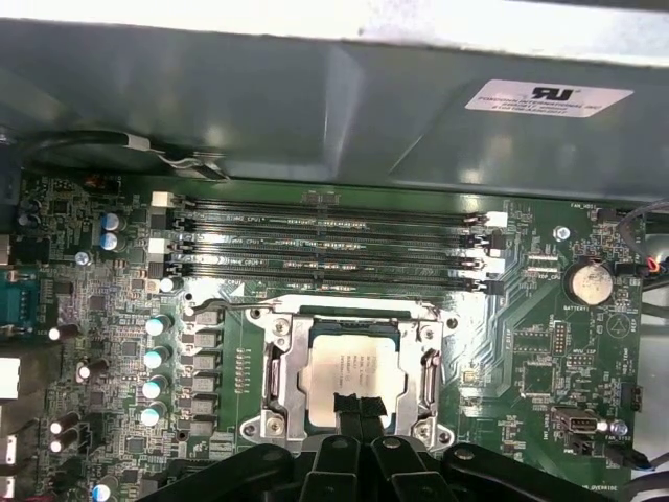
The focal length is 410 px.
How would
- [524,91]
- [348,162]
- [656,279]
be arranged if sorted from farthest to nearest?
[656,279], [348,162], [524,91]

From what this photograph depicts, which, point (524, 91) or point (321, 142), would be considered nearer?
point (524, 91)

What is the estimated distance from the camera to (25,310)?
0.629 feet

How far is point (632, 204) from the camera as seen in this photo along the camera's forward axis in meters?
0.20

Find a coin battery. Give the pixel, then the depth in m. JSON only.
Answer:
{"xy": [587, 280], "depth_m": 0.201}

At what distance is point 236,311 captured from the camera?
20.0 centimetres

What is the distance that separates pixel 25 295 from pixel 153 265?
6.7 cm

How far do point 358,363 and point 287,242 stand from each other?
6.6 centimetres

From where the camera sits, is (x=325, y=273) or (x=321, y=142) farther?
(x=325, y=273)

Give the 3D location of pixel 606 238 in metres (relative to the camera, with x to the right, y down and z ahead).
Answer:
(0.138, -0.009, 0.207)

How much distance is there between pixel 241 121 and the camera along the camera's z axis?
0.12 metres

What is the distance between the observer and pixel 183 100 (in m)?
0.11

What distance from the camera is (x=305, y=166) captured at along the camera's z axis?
0.569ft

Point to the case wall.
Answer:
(314,94)

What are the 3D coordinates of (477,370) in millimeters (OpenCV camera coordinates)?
(71, 57, 205)

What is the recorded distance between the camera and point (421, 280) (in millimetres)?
202

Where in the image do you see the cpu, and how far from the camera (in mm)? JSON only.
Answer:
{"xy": [350, 364], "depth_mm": 194}

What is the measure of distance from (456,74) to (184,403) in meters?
0.19

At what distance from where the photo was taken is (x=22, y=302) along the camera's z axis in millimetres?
190

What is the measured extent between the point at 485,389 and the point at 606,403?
64mm
